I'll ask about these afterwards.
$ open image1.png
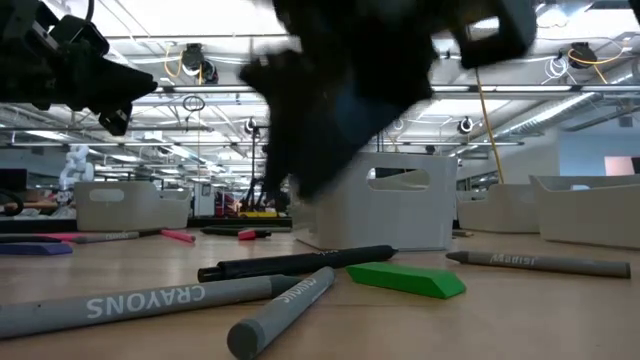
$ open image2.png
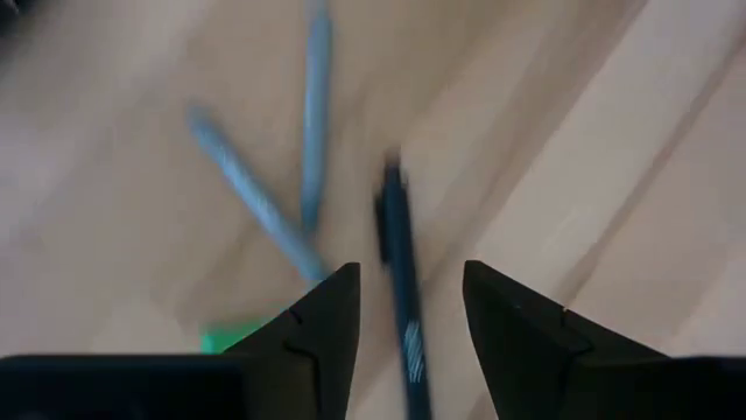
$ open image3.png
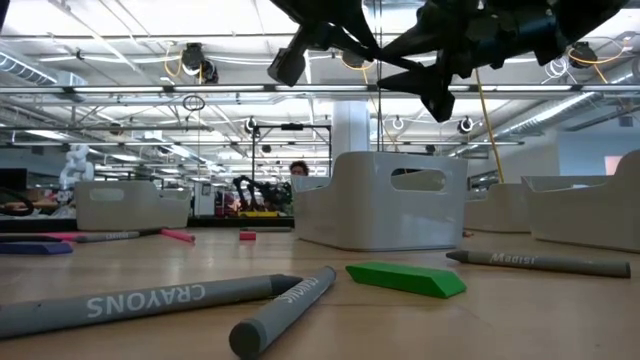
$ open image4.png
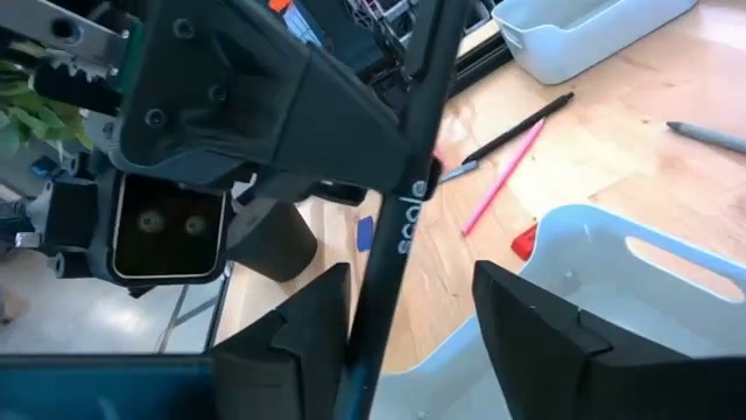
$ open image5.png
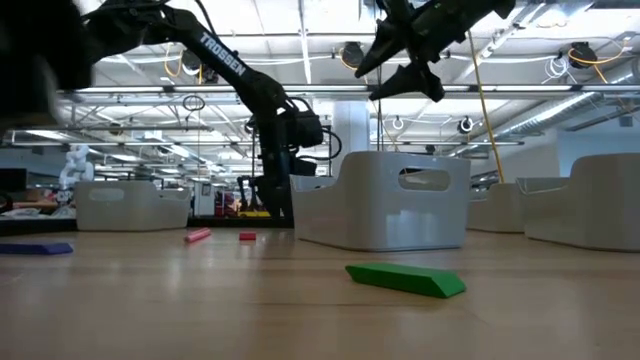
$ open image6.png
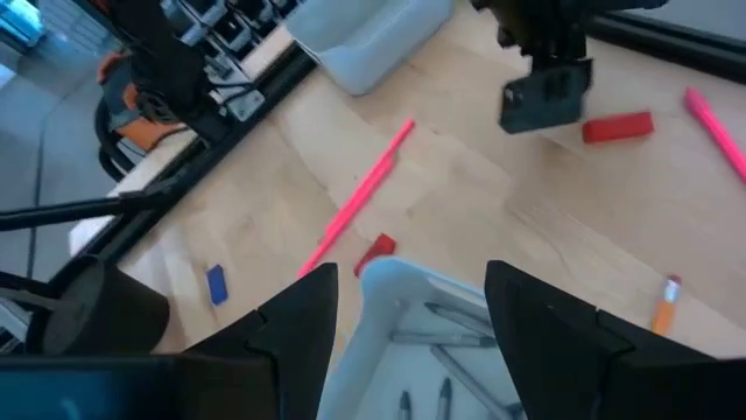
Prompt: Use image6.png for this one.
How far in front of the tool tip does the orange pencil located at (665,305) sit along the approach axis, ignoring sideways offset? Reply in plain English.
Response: Looks like 4.3 inches.

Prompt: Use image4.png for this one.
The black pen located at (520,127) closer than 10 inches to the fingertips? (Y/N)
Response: N.

